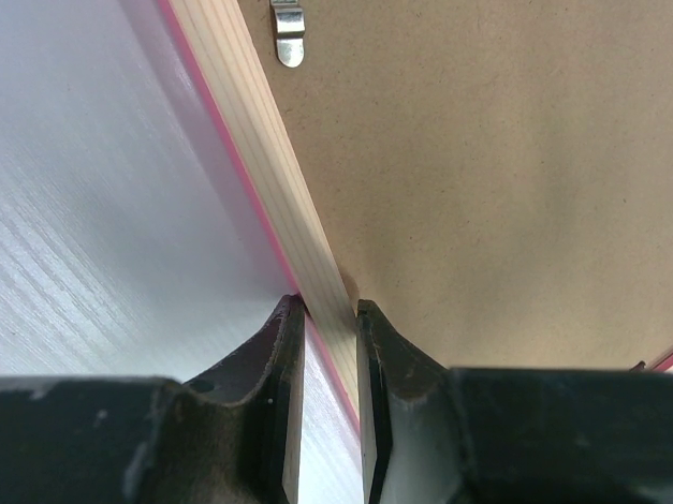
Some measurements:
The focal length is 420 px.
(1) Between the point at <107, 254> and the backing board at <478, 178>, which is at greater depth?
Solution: Looks like the backing board at <478, 178>.
